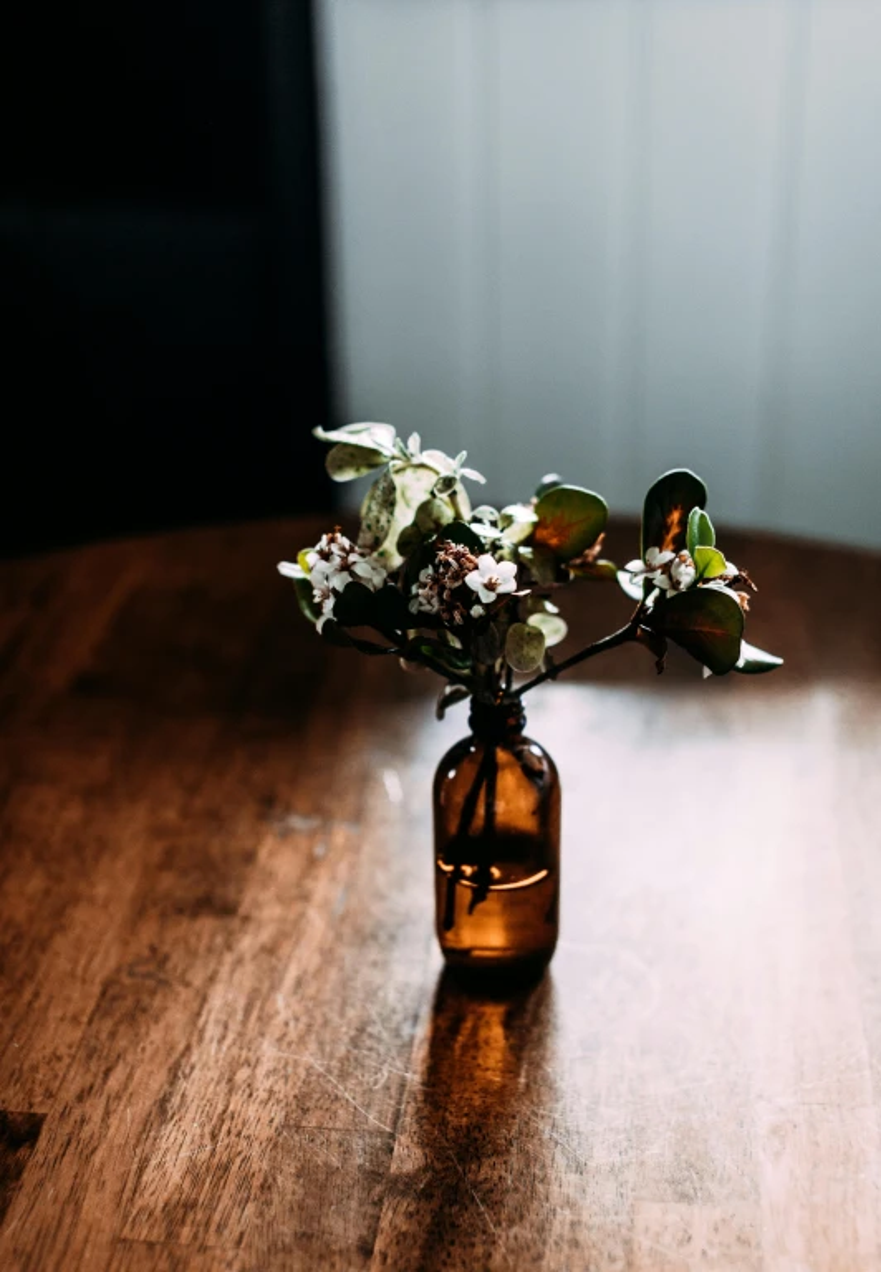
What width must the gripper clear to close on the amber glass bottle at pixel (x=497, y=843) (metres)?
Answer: About 0.052 metres
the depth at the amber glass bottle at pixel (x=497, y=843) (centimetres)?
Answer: About 92.8 centimetres
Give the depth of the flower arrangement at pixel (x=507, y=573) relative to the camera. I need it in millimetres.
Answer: About 848 millimetres
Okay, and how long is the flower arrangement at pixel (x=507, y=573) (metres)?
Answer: About 0.186 metres
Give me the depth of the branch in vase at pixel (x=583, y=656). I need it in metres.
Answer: About 0.901 metres
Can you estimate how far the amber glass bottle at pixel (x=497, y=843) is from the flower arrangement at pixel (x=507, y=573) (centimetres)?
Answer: About 13.7 centimetres
